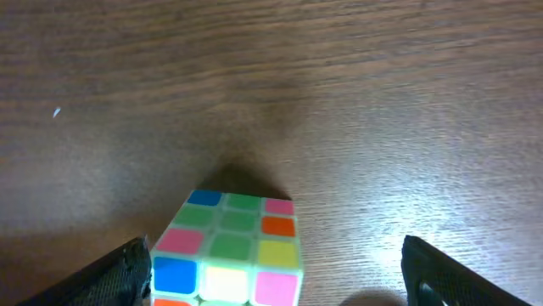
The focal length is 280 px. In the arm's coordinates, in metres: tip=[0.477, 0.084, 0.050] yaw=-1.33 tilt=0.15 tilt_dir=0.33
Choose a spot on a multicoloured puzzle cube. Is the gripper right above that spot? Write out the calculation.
Multicoloured puzzle cube: pixel (226, 255)
Where the gripper would land: (270, 187)
Offset right in the picture ≈ -0.016 m
Offset up in the picture ≈ -0.004 m
Picture right, in the arm's axes = (cos(yaw), sin(yaw)) = (cos(-1.33), sin(-1.33)) = (0.238, -0.971)
Picture up, in the arm's axes = (-sin(yaw), cos(yaw)) = (0.971, 0.238)
Move = offset right · picture right + offset up · picture up = -0.016 · (0.238, -0.971) + (-0.004) · (0.971, 0.238) = (-0.008, 0.015) m
New position = tip + move = (0.477, 0.084) + (-0.008, 0.015) = (0.469, 0.099) m
Length of the move = √((-0.008)² + 0.015²) = 0.017 m
Lined up (within 0.02 m)? 0.017 < 0.02, so yes
